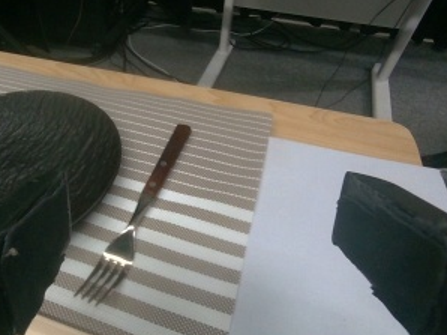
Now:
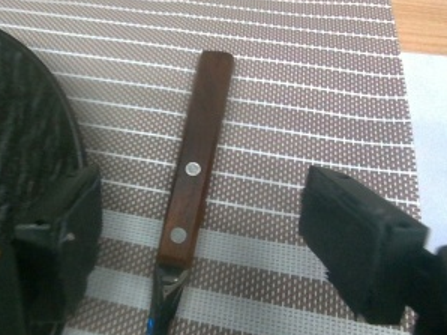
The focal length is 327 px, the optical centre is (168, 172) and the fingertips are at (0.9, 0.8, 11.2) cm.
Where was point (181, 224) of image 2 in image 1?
[154, 180]
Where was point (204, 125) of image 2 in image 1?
[172, 150]
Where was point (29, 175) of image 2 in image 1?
[96, 155]
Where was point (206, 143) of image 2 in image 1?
[171, 156]
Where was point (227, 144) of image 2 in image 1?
[181, 161]
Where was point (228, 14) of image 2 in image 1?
[194, 113]
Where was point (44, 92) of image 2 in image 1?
[107, 128]
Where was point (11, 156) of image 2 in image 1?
[89, 149]
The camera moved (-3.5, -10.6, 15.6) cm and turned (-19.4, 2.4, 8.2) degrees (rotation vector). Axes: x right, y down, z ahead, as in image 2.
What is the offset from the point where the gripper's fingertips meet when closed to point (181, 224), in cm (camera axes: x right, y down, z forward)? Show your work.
Same point in image 1: (154, 180)
Lens distortion: small
Corrected for the turn = (154, 180) rotated by (19.4, -2.4, -8.2) degrees = (132, 69)
Parallax in y = 69 − 224 = -155 px
Pixels from centre = 69 − 172 = -103 px
Depth = (focal length × move down − pixels from centre × move ahead) ÷ parallax = (327 × (-10.6) − (-103) × 15.6) ÷ (-155) = (-3466.2 − (-1606.8)) ÷ (-155) = -1859.4 ÷ (-155) = 12.0 cm
Right of the camera = (x − centre x) × depth ÷ focal length = (181 − 168) × 12.0 ÷ 327 = 0.5 cm
Down from the camera = (y − centre y) × depth ÷ focal length = (224 − 172) × 12.0 ÷ 327 = 1.9 cm
Offset = (right, down, depth) − fingertips = (0.5, 1.9, 12.0) − (0.9, 0.8, 11.2) = (-0.4, 1.1, 0.8) cm
If I closed now, would that point be between the fingertips? maybe
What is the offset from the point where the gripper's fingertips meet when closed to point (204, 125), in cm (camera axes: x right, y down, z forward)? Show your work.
Same point in image 1: (172, 150)
Lens distortion: small
Corrected for the turn = (172, 150) rotated by (19.4, -2.4, -8.2) degrees = (146, 33)
Parallax in y = 33 − 125 = -92 px
Pixels from centre = 33 − 172 = -139 px
Depth = (focal length × move down − pixels from centre × move ahead) ÷ parallax = (327 × (-10.6) − (-139) × 15.6) ÷ (-92) = (-3466.2 − (-2168.4)) ÷ (-92) = -1297.8 ÷ (-92) = 14.1 cm
Right of the camera = (x − centre x) × depth ÷ focal length = (204 − 168) × 14.1 ÷ 327 = 1.6 cm
Down from the camera = (y − centre y) × depth ÷ focal length = (125 − 172) × 14.1 ÷ 327 = -2.0 cm
Offset = (right, down, depth) − fingertips = (1.6, -2.0, 14.1) − (0.9, 0.8, 11.2) = (0.7, -2.8, 2.9) cm
If I closed now, would that point be between the fingertips? no
